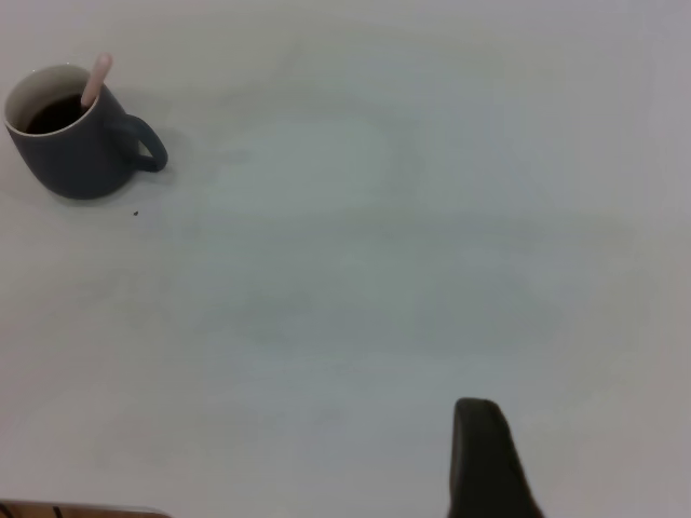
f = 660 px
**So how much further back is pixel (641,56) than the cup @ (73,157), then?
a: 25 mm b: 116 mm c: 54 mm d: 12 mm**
b

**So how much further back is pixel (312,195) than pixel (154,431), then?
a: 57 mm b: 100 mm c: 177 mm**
b

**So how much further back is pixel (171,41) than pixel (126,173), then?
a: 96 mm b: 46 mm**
a

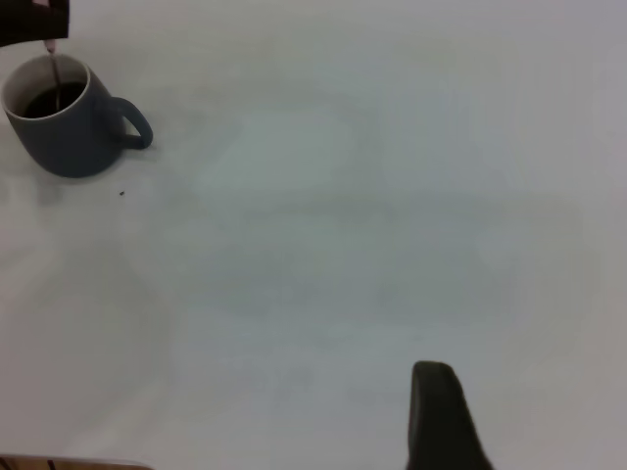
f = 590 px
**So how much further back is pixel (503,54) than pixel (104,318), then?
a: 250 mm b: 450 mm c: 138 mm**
c

